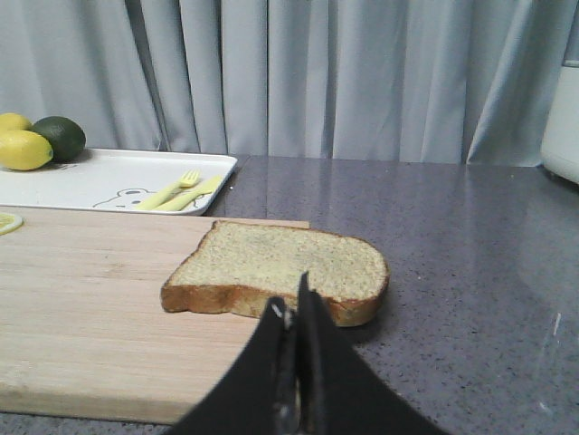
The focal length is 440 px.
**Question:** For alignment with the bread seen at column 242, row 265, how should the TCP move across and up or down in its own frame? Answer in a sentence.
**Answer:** The gripper should go 35 millimeters left and 74 millimeters down.

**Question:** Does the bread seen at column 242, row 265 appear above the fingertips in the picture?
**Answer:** Yes.

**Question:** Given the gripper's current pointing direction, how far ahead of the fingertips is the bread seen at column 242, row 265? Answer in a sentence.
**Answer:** I'd say 175 millimeters.

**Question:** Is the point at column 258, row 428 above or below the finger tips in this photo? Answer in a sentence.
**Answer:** In the photo, the point at column 258, row 428 is below the finger tips.

